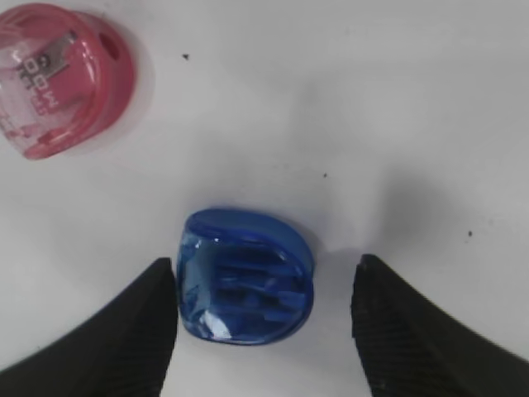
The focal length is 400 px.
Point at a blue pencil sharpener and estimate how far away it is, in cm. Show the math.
Position in the image: (245, 277)
Edges: (243, 344), (247, 210)
Span in pixels = √((247 - 243)² + (344 - 210)²) = 134 px
Actual span ≈ 3.9 cm
Depth = focal length · actual span / span in pixels = 400 · 3.9 / 134 = 11.6 cm
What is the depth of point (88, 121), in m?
0.110
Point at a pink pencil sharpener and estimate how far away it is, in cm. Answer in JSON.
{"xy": [62, 78], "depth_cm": 10.6}
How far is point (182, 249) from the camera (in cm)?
11.5
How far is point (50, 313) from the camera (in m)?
0.143
